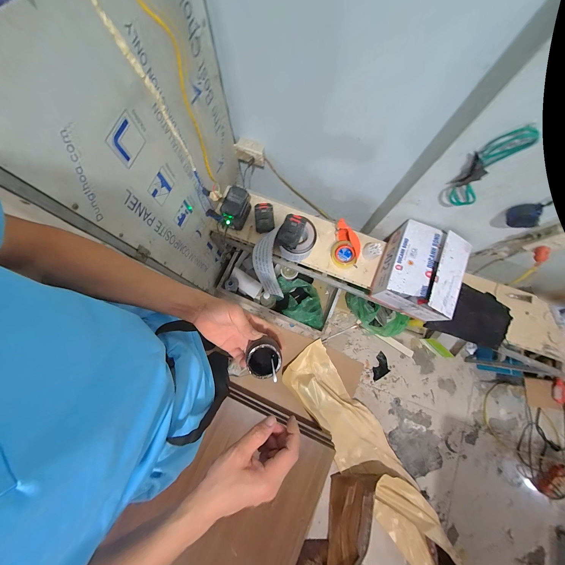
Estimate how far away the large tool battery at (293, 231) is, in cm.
83.2
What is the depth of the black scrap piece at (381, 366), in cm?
136.5
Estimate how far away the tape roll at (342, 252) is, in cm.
91.3
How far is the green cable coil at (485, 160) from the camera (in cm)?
55.8
